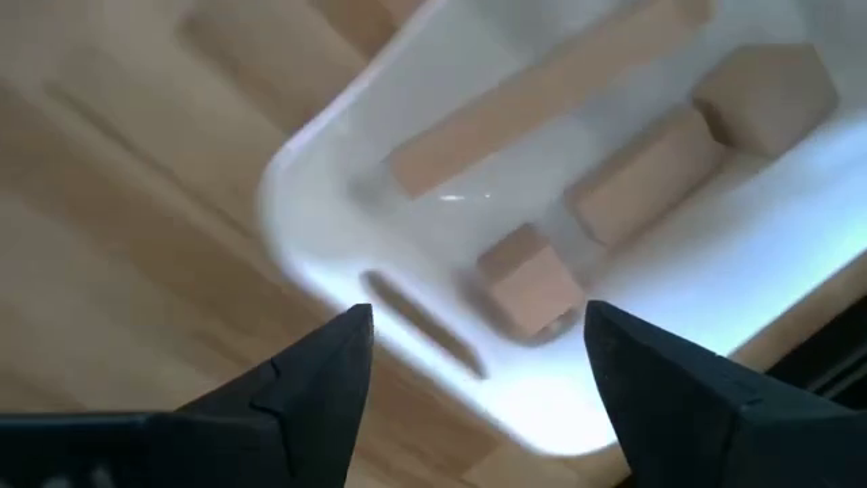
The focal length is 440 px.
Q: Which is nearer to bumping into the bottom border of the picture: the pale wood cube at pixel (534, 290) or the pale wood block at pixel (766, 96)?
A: The pale wood cube.
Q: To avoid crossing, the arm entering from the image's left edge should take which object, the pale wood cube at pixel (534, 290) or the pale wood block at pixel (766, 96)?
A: The pale wood cube.
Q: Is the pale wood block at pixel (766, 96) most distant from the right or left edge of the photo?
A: Left.
